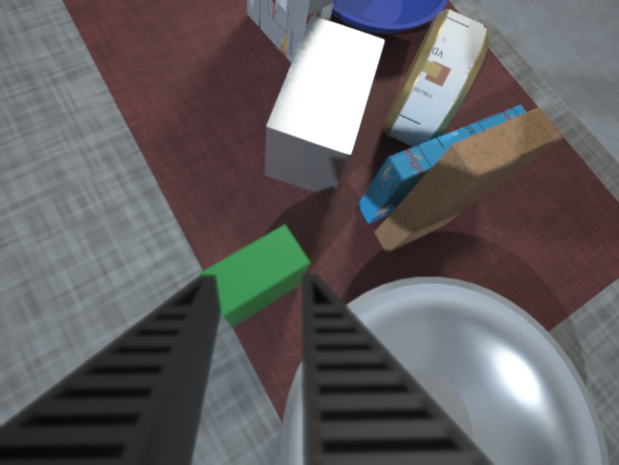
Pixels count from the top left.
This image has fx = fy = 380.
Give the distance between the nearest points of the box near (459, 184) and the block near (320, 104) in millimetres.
39mm
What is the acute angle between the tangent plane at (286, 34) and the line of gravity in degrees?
0 deg
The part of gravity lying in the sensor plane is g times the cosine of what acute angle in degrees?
70 deg
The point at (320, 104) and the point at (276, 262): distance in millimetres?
100mm
